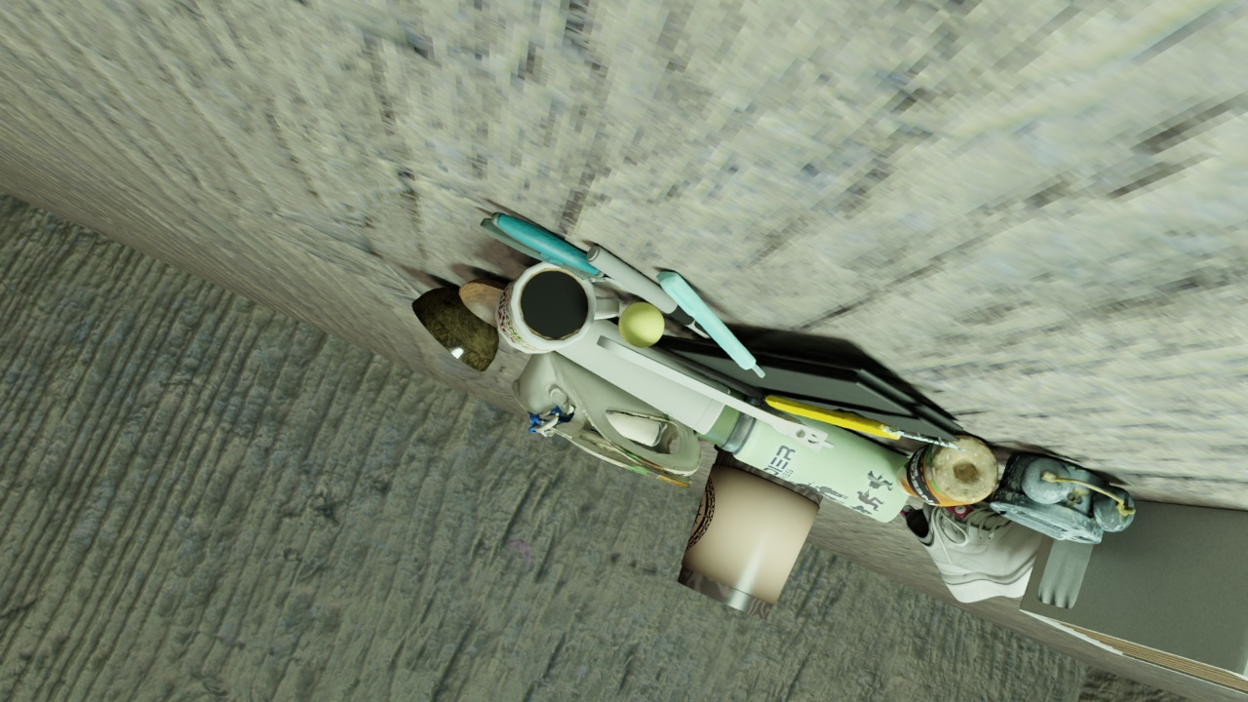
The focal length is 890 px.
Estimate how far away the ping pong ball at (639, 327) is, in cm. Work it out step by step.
Edges: (618, 324), (665, 324)
Physical span across the view ~ 4.2 cm
Apparent span = 665 - 618 = 47 px
Distance from the camera = focal length * physical span / apparent span = 890 * 4.2 / 47 = 79.5 cm
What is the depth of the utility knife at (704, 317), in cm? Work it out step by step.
Edges: (660, 271), (764, 377)
Physical span across the view ~ 11.4 cm
Apparent span = sqrt((764 - 660)**2 + (377 - 271)**2) = 148 px
Distance from the camera = focal length * physical span / apparent span = 890 * 11.4 / 148 = 68.6 cm
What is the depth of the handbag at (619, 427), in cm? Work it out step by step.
Edges: (517, 377), (695, 471)
Physical span across the view ~ 21.2 cm
Apparent span = sqrt((695 - 517)**2 + (471 - 377)**2) = 201 px
Distance from the camera = focal length * physical span / apparent span = 890 * 21.2 / 201 = 93.9 cm
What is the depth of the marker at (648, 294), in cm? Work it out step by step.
Edges: (586, 256), (707, 334)
Physical span across the view ~ 11.5 cm
Apparent span = sqrt((707 - 586)**2 + (334 - 256)**2) = 144 px
Distance from the camera = focal length * physical span / apparent span = 890 * 11.5 / 144 = 71.1 cm
